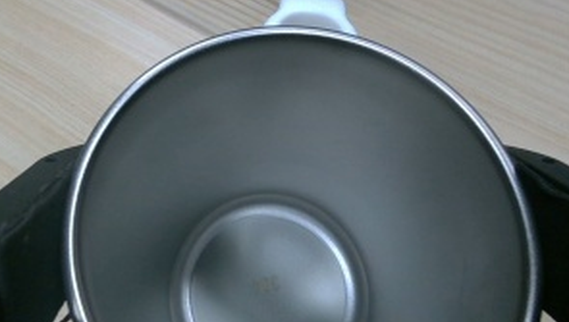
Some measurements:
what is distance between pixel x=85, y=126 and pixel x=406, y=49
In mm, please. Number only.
181
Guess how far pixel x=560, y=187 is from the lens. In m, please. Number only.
0.073
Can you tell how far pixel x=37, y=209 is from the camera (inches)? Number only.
2.4
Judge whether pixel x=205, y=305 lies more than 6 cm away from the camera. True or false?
True
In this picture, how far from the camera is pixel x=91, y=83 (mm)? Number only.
212
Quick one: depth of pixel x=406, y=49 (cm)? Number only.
24.5
